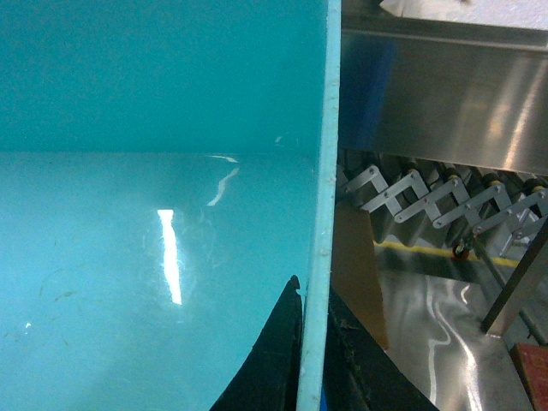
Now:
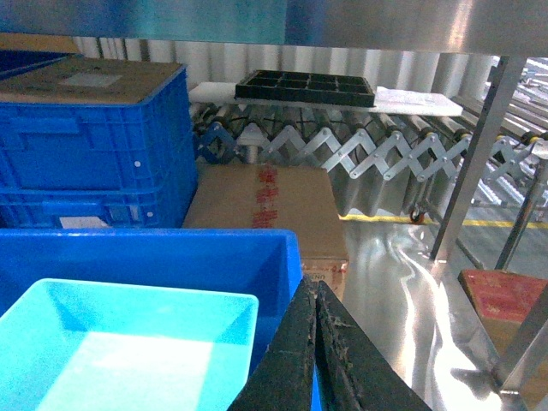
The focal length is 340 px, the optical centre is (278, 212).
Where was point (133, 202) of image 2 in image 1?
hidden
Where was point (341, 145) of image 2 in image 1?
[388, 185]
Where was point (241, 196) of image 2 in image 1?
hidden
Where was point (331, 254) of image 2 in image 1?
hidden
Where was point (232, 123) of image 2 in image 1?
hidden
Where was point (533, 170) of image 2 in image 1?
out of view
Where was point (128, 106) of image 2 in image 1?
hidden
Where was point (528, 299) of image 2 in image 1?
out of view
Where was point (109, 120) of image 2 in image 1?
hidden
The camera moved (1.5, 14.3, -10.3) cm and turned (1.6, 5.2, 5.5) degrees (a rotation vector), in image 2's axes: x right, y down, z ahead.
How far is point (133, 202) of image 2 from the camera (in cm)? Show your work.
Same point in image 1: hidden, so can't triangulate
Estimated depth ≈ 64.9 cm
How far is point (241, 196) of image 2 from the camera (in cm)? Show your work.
Same point in image 1: hidden, so can't triangulate
Estimated depth ≈ 91.6 cm
